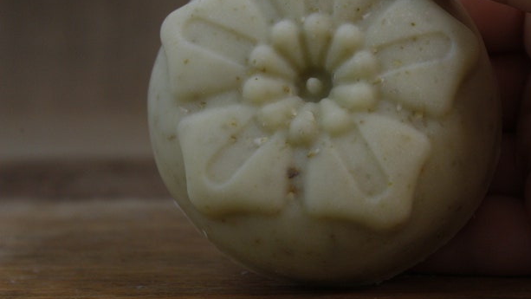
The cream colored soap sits 24 cm from the camera.
